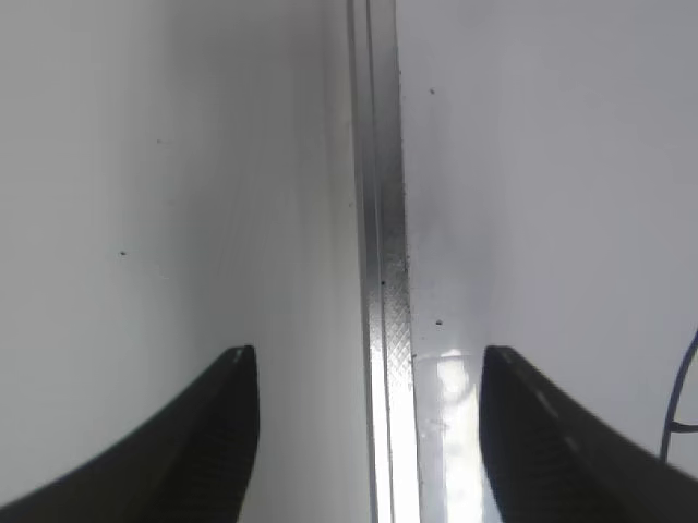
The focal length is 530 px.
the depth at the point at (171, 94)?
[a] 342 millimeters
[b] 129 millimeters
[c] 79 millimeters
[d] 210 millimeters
d
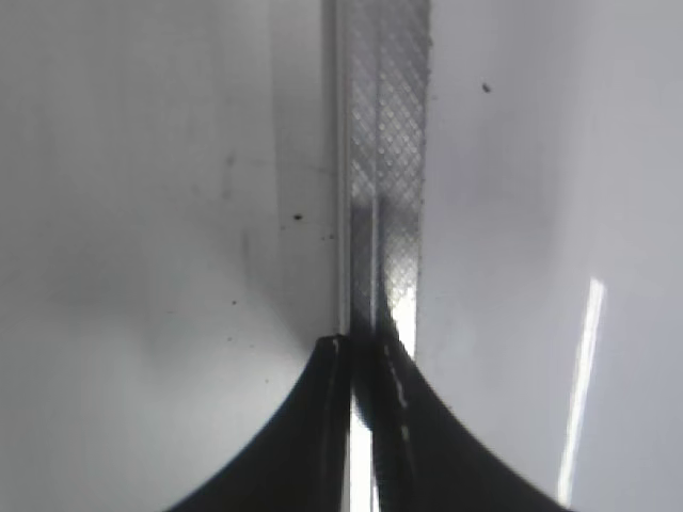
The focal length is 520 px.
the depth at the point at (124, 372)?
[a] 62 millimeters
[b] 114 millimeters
b
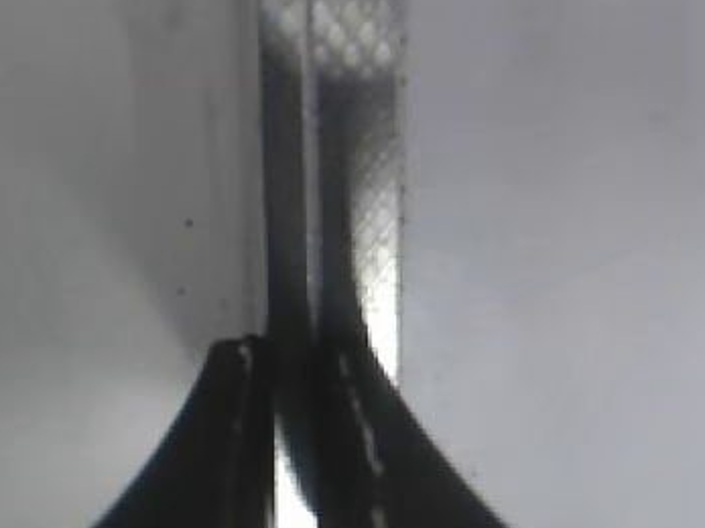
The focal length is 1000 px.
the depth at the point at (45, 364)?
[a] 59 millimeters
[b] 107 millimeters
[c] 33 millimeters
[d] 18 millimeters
b
